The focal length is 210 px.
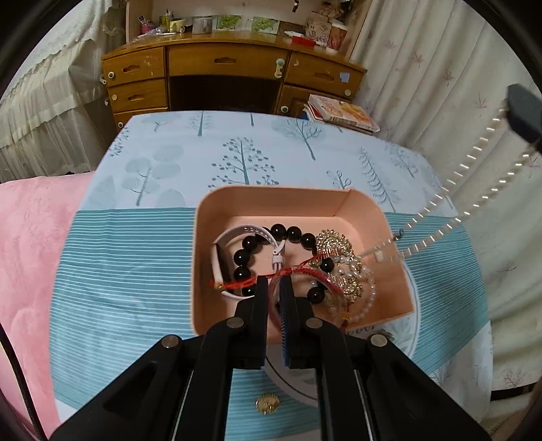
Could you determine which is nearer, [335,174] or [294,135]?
[335,174]

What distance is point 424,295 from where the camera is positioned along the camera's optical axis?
20.3 cm

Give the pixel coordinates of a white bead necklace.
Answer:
(435, 201)

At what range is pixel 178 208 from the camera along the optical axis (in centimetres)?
20.5

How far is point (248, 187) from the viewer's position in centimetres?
17.7

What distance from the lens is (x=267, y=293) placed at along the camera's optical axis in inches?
4.07

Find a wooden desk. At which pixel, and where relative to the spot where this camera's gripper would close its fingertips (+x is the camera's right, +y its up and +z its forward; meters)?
(230,68), offset (-0.156, 0.686, 0.513)

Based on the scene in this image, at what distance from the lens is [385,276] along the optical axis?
17.8 cm

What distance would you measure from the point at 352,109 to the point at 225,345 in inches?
34.08

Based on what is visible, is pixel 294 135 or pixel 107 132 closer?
pixel 294 135

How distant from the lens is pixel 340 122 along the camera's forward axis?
607 millimetres

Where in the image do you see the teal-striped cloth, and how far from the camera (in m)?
(136,254), 0.172 m

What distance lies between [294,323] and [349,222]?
17.5 centimetres

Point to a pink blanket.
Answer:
(27, 254)

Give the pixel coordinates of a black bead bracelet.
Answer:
[244, 254]

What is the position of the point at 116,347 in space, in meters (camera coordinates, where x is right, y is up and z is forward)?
(-0.135, -0.103, 0.124)

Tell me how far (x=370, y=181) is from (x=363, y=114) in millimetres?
576

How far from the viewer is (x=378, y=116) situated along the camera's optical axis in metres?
0.686

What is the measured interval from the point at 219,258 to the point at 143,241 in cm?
8.7

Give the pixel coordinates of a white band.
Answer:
[217, 258]

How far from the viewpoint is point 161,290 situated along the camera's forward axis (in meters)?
0.161

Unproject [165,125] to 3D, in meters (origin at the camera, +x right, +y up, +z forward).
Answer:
(-0.168, 0.169, 0.276)

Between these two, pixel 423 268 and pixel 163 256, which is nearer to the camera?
pixel 163 256
